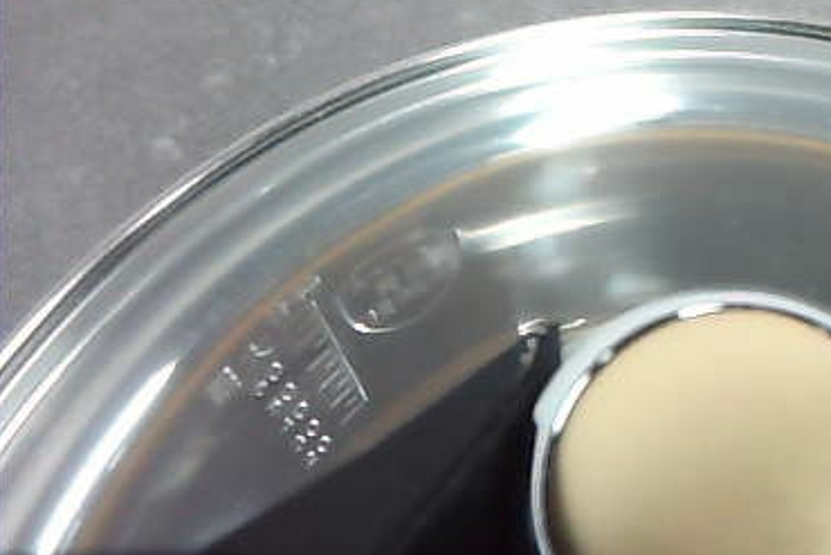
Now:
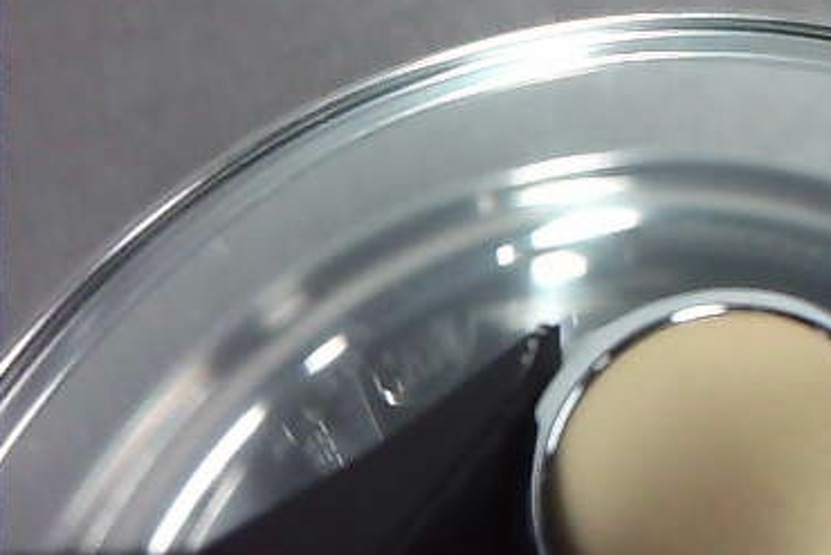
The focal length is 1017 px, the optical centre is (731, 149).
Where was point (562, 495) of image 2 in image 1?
moved
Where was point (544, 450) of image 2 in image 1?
moved
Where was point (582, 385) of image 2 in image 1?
moved
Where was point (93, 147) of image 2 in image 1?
[35, 43]
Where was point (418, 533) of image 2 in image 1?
on the gripper
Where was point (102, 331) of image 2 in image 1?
out of view
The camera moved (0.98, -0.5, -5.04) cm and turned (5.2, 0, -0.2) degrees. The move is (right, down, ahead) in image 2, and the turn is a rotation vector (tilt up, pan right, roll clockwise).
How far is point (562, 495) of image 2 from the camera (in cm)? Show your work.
Match in image 1: it moved, so can't triangulate
Depth ≈ 9.7 cm
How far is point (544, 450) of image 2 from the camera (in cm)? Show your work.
Match in image 1: it moved, so can't triangulate
Depth ≈ 10.1 cm
